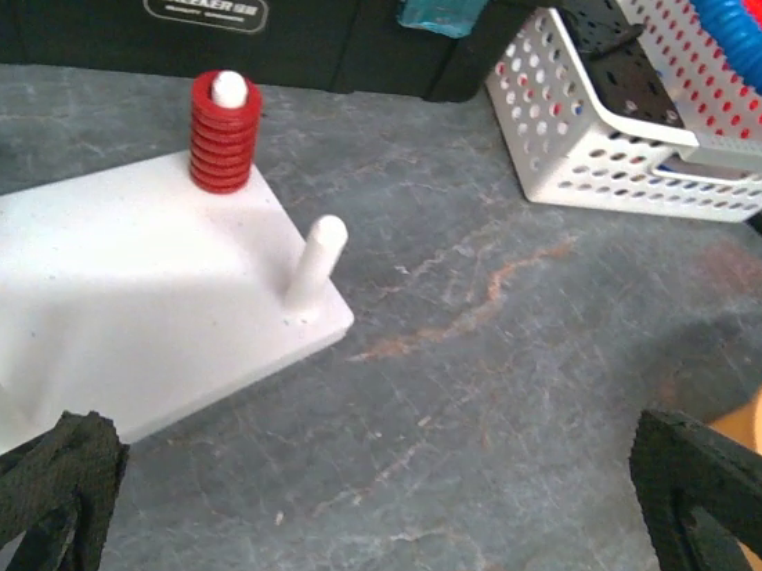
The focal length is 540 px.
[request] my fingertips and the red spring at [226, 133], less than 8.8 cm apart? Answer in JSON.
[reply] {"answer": false}
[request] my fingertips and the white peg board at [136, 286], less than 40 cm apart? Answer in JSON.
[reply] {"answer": true}
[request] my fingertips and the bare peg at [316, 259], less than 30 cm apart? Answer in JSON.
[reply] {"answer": true}
